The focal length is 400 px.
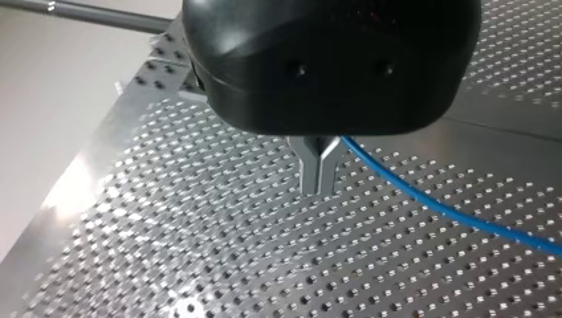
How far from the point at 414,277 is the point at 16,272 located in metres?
0.401

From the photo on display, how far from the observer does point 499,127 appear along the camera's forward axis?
474 millimetres

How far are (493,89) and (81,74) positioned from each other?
556mm

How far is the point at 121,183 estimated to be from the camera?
0.467 m

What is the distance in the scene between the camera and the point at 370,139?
476mm

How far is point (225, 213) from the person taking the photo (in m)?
0.437

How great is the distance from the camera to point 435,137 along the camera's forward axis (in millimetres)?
472

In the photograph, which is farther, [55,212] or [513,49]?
[513,49]

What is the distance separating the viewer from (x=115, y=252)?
16.54 inches

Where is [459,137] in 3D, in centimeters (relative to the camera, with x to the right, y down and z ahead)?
(20.2, -4.0, 47.0)

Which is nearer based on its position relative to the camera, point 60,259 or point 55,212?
point 60,259

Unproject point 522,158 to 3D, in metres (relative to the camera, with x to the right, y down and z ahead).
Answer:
(0.263, -0.015, 0.449)

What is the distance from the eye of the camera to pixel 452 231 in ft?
1.336

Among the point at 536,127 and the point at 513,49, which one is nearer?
the point at 536,127

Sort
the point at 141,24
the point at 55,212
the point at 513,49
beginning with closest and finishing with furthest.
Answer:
the point at 55,212 < the point at 513,49 < the point at 141,24

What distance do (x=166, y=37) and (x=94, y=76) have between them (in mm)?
116

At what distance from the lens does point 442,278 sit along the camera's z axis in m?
0.386

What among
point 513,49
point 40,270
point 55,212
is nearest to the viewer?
point 40,270

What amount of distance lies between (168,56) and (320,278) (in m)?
0.386

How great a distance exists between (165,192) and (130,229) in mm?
54

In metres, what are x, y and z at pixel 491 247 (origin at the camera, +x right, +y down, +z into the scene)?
(0.201, 0.074, 0.396)

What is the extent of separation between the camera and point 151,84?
551mm

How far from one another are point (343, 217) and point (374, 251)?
4.6 cm
